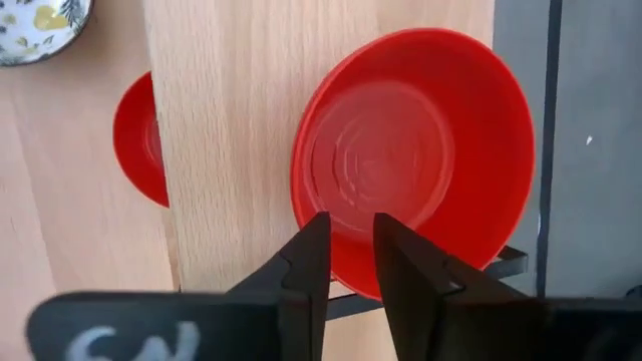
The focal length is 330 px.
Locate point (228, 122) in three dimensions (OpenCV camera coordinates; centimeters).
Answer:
(-5.1, -3.2, 17.5)

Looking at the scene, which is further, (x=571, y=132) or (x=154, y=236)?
(x=571, y=132)

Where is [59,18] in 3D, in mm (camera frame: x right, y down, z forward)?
(-199, -123, 243)

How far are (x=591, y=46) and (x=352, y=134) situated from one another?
1700 mm

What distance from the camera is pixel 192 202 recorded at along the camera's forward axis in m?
0.175

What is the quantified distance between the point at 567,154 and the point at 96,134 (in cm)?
167.3

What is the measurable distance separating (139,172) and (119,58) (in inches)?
4.07

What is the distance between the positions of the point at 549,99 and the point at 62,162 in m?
1.577

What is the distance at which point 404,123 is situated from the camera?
183mm

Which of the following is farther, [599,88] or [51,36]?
[599,88]

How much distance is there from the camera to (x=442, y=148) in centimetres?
19.3

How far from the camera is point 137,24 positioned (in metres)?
0.279

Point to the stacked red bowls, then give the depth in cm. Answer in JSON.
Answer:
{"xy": [416, 159], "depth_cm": 19.0}

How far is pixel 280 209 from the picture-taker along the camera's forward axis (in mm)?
193

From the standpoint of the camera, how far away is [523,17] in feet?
4.007

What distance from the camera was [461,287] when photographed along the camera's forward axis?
0.200 feet

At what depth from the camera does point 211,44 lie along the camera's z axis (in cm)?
16.7

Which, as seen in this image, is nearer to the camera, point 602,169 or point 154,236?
point 154,236
